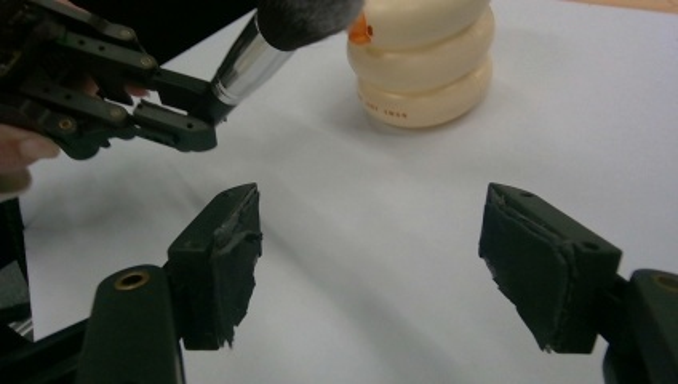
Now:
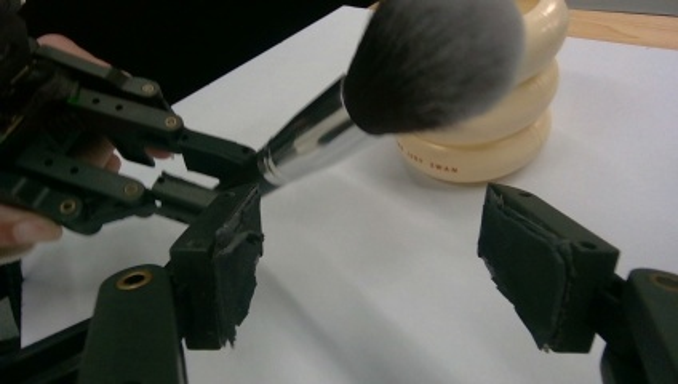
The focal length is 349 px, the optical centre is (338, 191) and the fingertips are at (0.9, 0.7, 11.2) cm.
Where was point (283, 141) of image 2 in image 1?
[227, 66]
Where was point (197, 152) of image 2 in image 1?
[168, 85]
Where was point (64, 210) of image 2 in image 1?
[63, 126]
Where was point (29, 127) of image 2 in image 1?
[27, 61]
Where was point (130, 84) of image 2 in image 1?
[109, 29]
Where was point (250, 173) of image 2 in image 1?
[208, 99]
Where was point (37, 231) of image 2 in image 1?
[40, 148]
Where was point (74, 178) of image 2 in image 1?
[68, 103]
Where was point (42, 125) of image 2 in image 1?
[37, 62]
